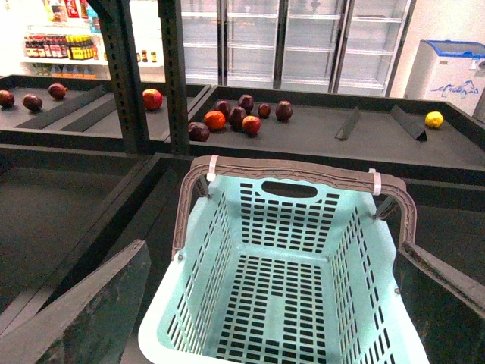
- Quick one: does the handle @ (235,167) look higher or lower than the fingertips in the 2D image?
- higher
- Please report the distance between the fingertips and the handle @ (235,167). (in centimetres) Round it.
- 29 centimetres
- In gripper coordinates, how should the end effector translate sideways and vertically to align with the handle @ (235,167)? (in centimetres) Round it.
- 2 centimetres left, 10 centimetres down
